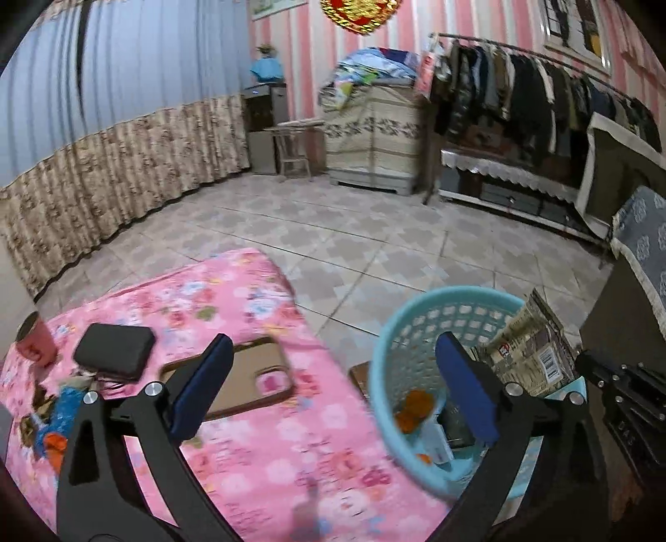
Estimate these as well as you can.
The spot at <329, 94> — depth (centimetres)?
173.0 cm
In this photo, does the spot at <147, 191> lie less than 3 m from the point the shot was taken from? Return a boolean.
true
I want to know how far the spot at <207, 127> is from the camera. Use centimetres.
217.3 cm
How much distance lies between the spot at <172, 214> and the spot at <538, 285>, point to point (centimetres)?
268.9 cm
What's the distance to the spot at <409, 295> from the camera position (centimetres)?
101.7 cm
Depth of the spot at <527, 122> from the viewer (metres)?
1.111 m
